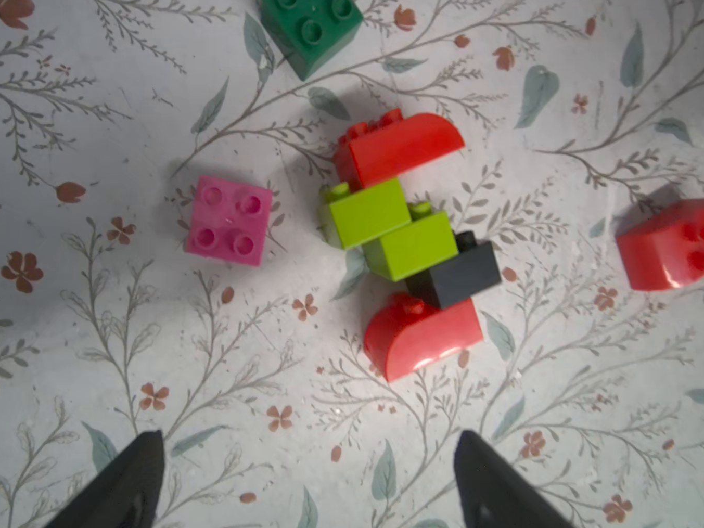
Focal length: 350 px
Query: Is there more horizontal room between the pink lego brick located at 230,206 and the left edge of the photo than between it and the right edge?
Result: no
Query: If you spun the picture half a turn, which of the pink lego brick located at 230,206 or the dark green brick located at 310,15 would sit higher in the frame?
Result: the pink lego brick
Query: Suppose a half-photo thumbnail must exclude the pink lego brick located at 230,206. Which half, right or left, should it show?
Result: right
